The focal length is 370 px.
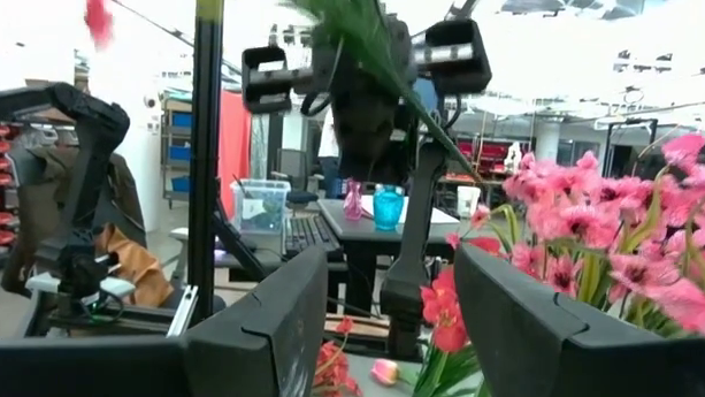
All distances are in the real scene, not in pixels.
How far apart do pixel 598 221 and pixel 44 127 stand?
4279 millimetres

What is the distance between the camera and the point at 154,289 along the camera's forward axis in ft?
4.517

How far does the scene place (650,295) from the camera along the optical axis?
6.68 inches

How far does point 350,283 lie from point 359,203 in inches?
11.63

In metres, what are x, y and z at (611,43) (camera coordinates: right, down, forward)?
(2.817, -1.691, 3.969)

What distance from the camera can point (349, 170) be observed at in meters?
0.368

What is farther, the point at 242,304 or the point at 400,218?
the point at 400,218

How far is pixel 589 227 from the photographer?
0.673ft

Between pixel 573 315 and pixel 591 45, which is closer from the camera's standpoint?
pixel 573 315

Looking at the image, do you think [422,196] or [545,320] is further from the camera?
[422,196]

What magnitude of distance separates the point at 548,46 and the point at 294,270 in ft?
16.073

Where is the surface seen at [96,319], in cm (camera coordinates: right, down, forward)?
(-46.8, 22.0, 67.6)

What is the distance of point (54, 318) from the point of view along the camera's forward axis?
675 millimetres

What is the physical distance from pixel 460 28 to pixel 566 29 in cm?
470.7

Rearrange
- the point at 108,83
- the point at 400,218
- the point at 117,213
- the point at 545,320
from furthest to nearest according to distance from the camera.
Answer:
1. the point at 108,83
2. the point at 117,213
3. the point at 400,218
4. the point at 545,320

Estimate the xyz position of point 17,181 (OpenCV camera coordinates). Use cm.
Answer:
(-99.4, -5.1, 110.2)

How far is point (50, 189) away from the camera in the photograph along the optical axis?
3.854 ft

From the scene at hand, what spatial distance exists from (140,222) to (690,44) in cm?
517.1

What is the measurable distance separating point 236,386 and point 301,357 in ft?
0.103

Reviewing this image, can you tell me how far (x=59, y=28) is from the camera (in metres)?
3.616

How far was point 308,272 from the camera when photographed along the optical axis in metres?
0.084

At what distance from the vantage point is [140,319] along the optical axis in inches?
27.48

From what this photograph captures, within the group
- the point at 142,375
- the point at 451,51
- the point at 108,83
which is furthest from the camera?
the point at 108,83
